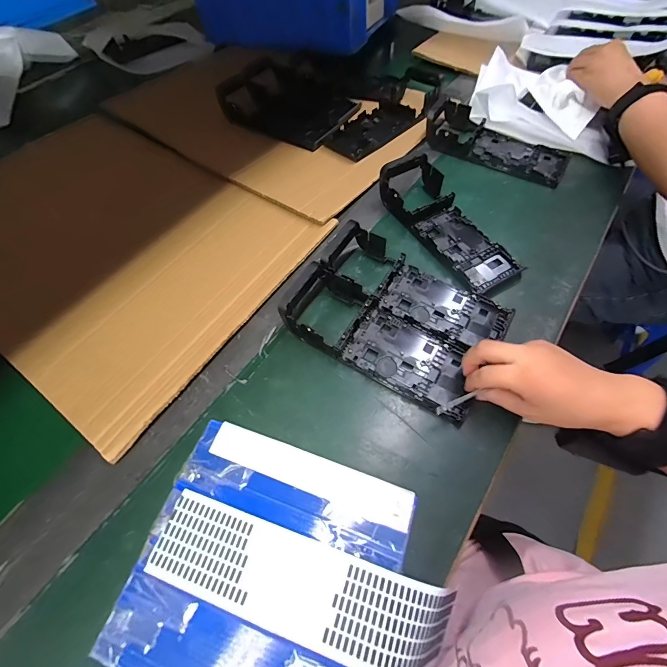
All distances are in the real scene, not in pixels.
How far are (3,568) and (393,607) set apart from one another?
12.92 inches

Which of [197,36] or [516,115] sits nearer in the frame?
[516,115]

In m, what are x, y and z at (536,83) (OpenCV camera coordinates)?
(0.346, -0.427, 0.590)

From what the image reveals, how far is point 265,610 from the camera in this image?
26.5cm

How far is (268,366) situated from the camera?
37.7 cm

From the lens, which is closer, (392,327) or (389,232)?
(392,327)

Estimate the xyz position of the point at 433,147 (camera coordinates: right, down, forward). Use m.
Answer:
(0.161, -0.300, 0.557)

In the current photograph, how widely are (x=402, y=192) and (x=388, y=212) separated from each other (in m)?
0.06

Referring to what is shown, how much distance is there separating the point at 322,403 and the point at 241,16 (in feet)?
2.87

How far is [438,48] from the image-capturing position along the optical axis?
733mm

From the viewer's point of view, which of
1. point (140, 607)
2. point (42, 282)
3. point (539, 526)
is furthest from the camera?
point (539, 526)

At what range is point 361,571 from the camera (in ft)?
0.89

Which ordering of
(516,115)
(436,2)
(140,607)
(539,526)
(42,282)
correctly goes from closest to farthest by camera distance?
(140,607), (42,282), (516,115), (436,2), (539,526)

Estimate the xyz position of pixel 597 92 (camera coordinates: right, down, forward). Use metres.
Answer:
(0.411, -0.374, 0.537)

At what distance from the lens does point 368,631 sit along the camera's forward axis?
0.838ft

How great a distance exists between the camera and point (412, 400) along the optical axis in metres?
0.35

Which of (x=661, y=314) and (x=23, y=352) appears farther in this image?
(x=661, y=314)

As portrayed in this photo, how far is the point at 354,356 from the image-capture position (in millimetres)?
371

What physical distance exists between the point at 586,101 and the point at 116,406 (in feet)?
2.61

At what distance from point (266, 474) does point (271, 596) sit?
0.09 metres

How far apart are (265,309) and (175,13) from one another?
1098 millimetres

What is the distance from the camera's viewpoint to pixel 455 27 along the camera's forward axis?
735 millimetres

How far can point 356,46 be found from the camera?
0.72m
